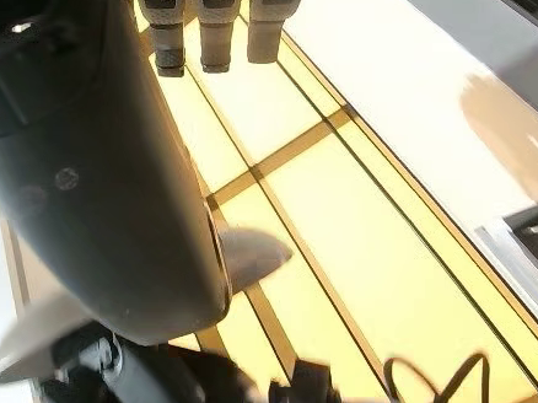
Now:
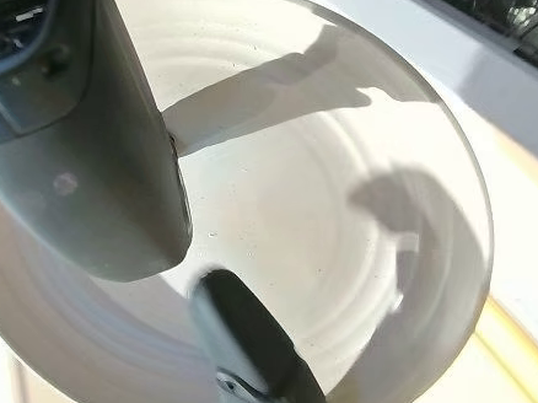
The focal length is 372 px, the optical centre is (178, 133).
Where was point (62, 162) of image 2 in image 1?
on the gripper
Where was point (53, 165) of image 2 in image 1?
on the gripper
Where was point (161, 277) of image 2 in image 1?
hidden
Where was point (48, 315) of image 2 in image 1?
hidden
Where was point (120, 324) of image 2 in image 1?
hidden
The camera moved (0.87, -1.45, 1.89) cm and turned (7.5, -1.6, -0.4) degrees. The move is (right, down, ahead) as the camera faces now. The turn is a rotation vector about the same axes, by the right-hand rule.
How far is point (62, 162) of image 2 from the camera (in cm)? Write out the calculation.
Same point in image 1: it moves with the camera, so can't triangulate
Depth ~ 6.4 cm
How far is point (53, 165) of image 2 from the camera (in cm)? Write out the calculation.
Same point in image 1: it moves with the camera, so can't triangulate
Depth ~ 6.3 cm
